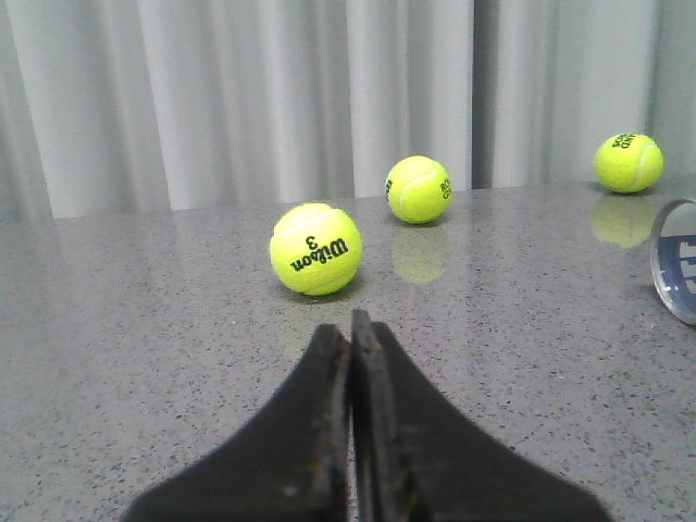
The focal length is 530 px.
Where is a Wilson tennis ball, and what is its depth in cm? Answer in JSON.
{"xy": [629, 162], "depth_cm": 57.2}
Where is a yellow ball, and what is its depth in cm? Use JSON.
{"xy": [315, 249], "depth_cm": 36.7}
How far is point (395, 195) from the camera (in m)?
0.533
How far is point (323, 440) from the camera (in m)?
0.072
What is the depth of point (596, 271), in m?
0.410
